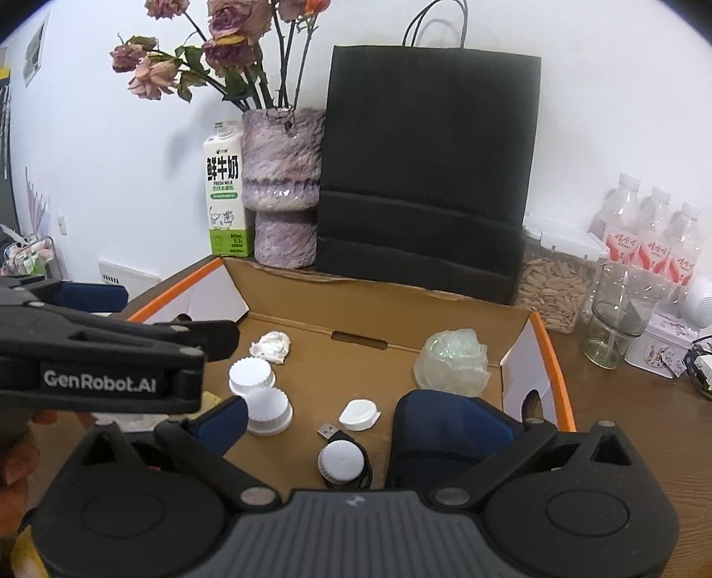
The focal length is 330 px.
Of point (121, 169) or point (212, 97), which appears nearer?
point (212, 97)

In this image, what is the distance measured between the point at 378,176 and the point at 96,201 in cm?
101.4

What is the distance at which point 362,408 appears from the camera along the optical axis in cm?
24.9

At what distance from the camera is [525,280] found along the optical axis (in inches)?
14.40

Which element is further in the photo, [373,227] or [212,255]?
[212,255]

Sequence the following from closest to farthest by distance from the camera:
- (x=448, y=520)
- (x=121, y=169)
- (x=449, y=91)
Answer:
(x=448, y=520)
(x=449, y=91)
(x=121, y=169)

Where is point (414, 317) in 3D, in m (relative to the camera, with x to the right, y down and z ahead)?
(0.055, -0.004, 0.315)

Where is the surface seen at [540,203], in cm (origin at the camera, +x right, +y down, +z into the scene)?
(26.3, -17.0, 40.4)

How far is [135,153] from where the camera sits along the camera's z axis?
0.638 metres

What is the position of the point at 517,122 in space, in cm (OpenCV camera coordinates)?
(16.7, -20.8, 27.1)

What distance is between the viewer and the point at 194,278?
0.303 meters

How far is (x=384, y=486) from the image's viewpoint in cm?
19.5

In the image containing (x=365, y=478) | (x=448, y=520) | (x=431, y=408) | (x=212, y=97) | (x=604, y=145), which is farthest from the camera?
(x=212, y=97)

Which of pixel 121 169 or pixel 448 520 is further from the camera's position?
pixel 121 169

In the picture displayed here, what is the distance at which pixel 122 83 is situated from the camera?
54.2 cm

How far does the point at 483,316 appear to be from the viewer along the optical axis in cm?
29.2

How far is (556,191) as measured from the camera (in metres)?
0.385

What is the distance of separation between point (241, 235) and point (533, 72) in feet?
1.590

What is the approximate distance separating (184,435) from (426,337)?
0.271 m

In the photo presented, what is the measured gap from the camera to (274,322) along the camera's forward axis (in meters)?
0.363

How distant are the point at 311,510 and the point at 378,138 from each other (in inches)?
15.32

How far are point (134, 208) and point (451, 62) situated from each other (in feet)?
2.826

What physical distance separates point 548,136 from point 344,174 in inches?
11.54
